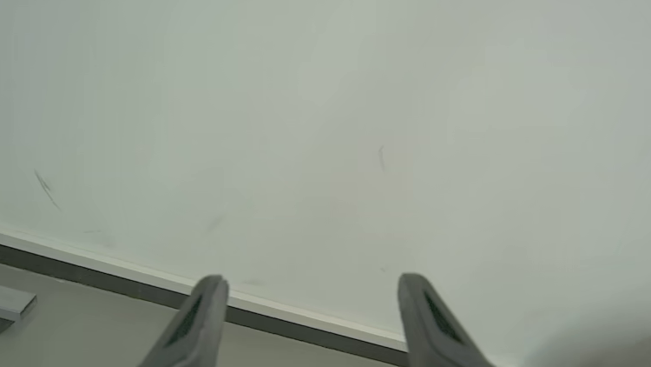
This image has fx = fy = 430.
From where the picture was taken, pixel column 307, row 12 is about 53.7 centimetres away.
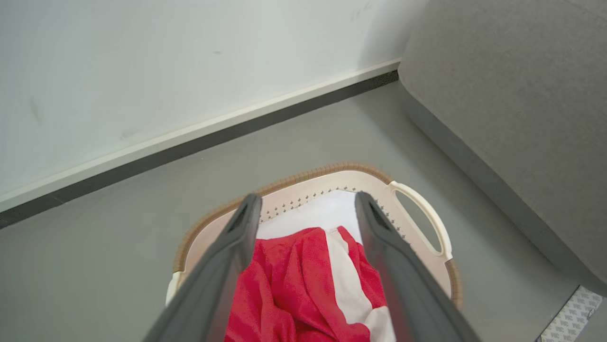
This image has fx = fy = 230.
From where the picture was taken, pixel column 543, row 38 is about 27.1 centimetres away.
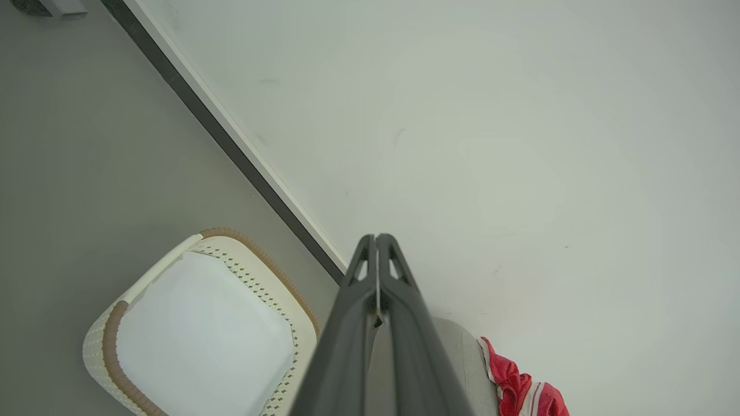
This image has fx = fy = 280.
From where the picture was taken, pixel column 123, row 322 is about 32.4 centimetres away.
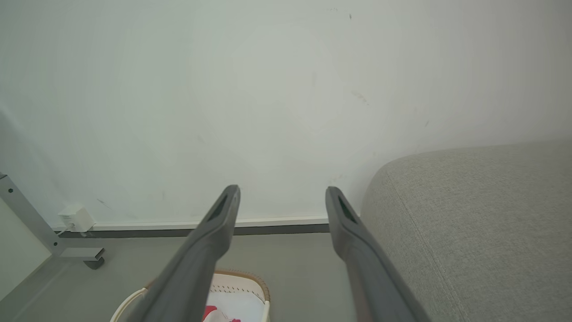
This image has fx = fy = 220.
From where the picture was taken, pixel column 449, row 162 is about 36.2 centimetres away.
